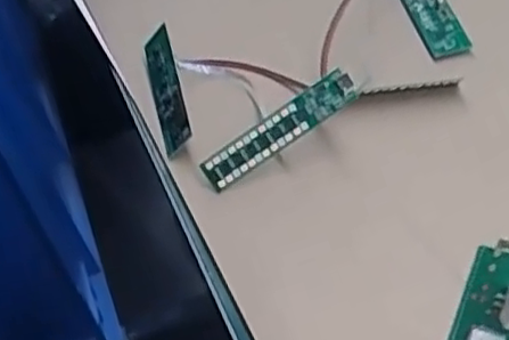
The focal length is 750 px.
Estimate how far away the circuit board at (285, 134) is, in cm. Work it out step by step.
Edge pixels: (207, 180), (351, 79)
Physical size ≈ 8.6 cm
Size in the image = sqrt((351 - 207)^2 + (180 - 79)^2) = 176 px
Depth = focal length * physical size / size in the image = 750 * 8.6 / 176 = 36.6 cm
